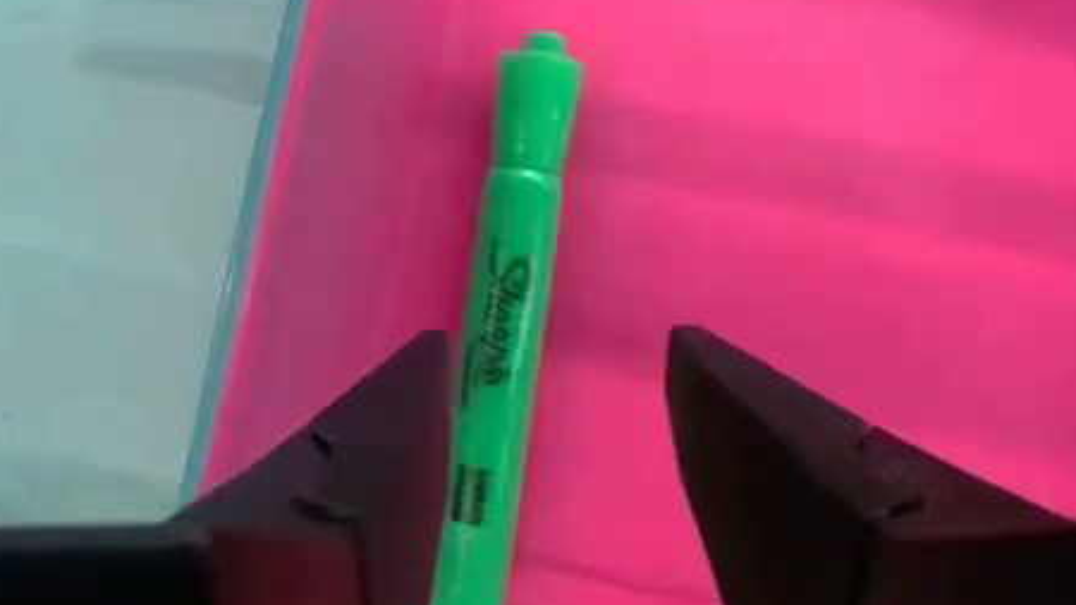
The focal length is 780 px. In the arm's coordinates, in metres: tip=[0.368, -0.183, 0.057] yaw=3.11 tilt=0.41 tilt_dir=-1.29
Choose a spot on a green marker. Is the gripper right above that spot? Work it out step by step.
Green marker: at (500, 326)
Going straight down, the gripper lands at: (577, 321)
Error right in the image ≈ -0.014 m
Error up in the image ≈ 0.001 m
Image right, in the arm's axes = (cos(yaw), sin(yaw)) = (cos(3.11), sin(3.11)) = (-1.000, 0.032)
Image up, in the arm's axes = (-sin(yaw), cos(yaw)) = (-0.032, -1.000)
Move = error right × image right + error up × image up = -0.014 × (-1.000, 0.032) + 0.001 × (-0.032, -1.000) = (0.014, -0.001) m
Goal = tip + move = (0.368, -0.183) + (0.014, -0.001) = (0.382, -0.184) m
Distance to move = √(0.014² + (-0.001)²) = 0.014 m
Lined up (within 0.02 m)? 0.014 < 0.02, so yes
